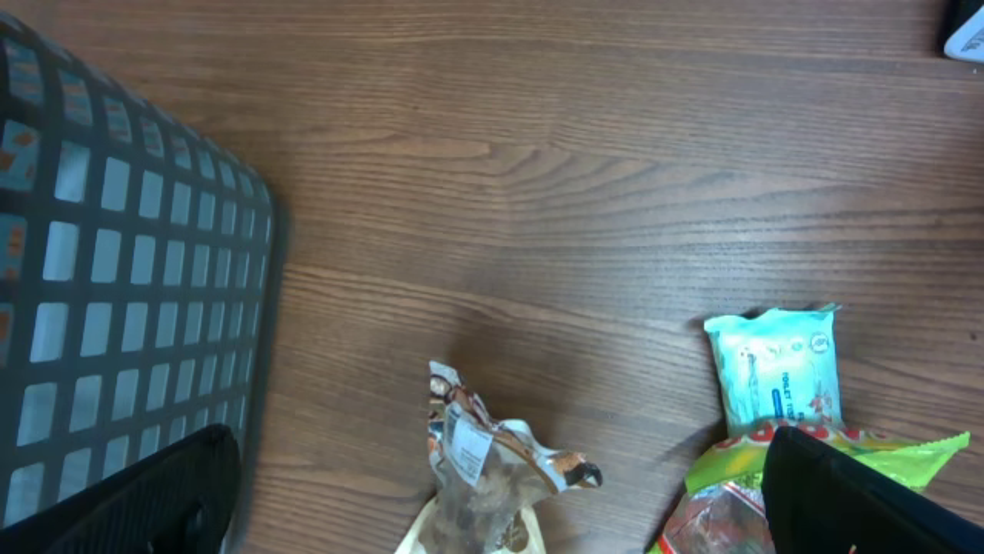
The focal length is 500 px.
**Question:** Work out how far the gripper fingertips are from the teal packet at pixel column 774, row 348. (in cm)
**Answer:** 29.4

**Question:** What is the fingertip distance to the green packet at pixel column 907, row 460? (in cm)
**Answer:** 28.7

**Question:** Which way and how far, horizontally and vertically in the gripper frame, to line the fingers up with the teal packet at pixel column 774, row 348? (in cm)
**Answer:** right: 18.3, then down: 11.1

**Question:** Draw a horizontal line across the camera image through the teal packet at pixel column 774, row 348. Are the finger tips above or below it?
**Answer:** below

